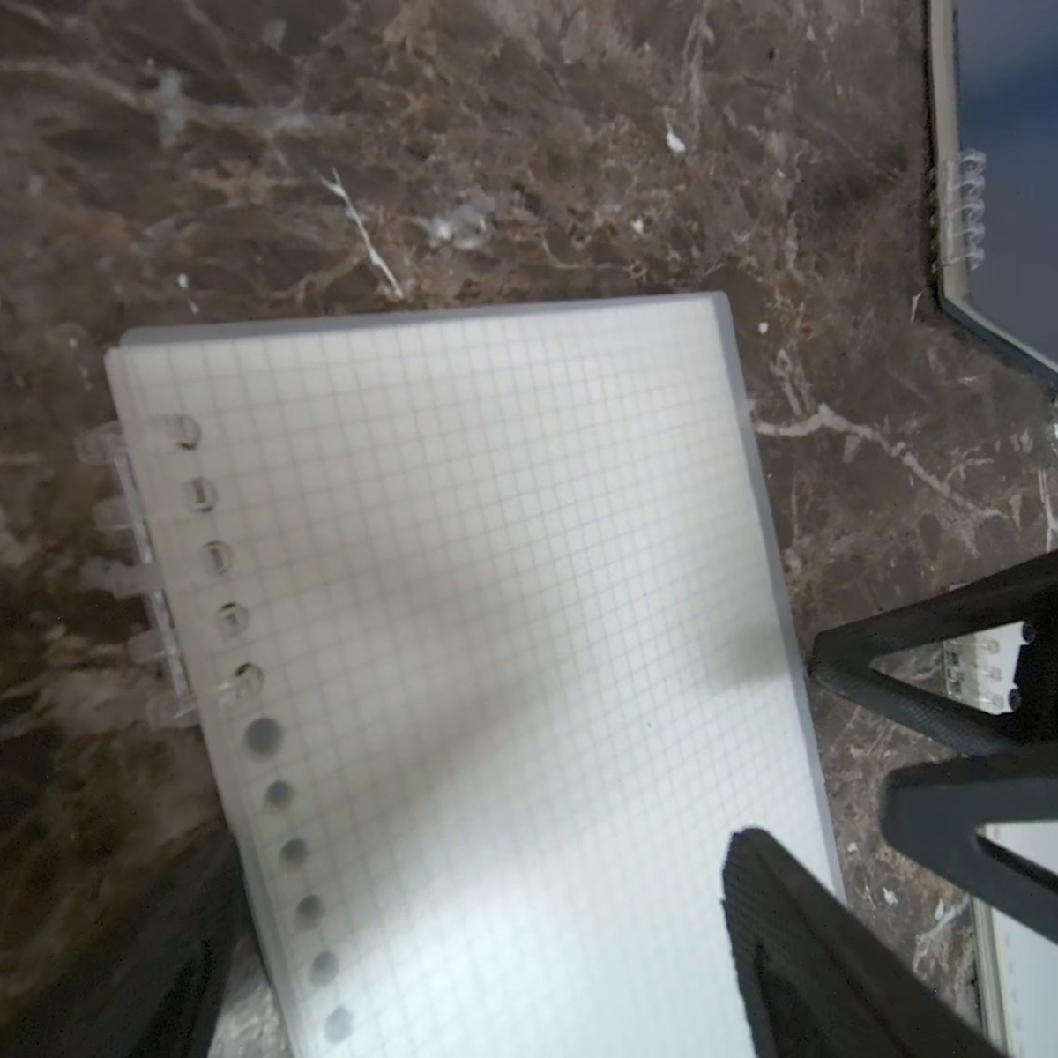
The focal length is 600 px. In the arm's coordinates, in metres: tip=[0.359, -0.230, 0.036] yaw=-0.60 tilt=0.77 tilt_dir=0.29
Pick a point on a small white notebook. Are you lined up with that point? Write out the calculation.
Small white notebook: pixel (451, 509)
Going straight down, the gripper lands at: (415, 815)
Gap right in the image ≈ 0.008 m
Gap up in the image ≈ 0.056 m
Image right, in the arm's axes = (cos(yaw), sin(yaw)) = (cos(-0.60), sin(-0.60)) = (0.825, -0.565)
Image up, in the arm's axes = (-sin(yaw), cos(yaw)) = (0.565, 0.825)
Move = gap right × image right + gap up × image up = 0.008 × (0.825, -0.565) + 0.056 × (0.565, 0.825) = (0.038, 0.042) m
Target = tip + move = (0.359, -0.230) + (0.038, 0.042) = (0.397, -0.188) m
Distance to move = √(0.038² + 0.042²) = 0.057 m
Lined up (within 0.02 m)? 0.057 ≥ 0.02, so no
